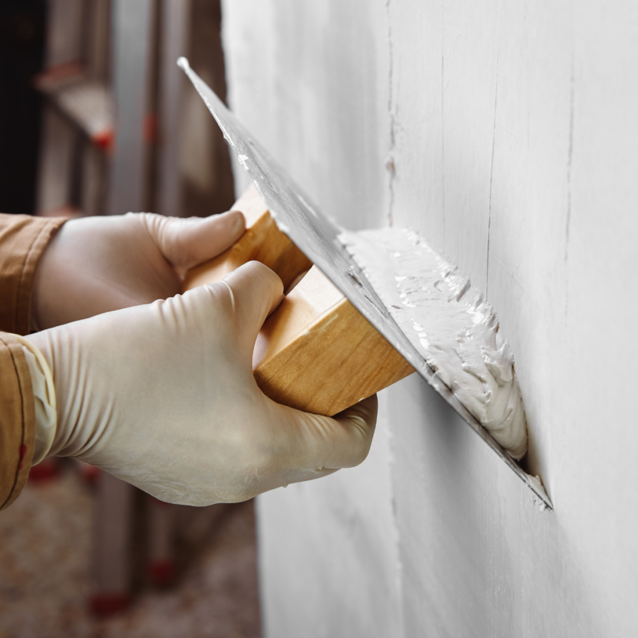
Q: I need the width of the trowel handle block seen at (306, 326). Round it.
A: approximately 2 inches
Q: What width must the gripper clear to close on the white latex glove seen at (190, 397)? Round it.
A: approximately 4 inches
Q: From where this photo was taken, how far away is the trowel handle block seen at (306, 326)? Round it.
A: approximately 14 inches
